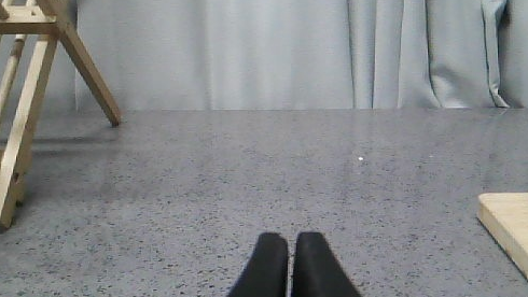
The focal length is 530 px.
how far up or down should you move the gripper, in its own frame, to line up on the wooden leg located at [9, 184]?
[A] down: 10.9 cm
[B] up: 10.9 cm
[A] down: 10.9 cm

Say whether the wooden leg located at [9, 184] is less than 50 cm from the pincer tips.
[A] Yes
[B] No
[A] Yes

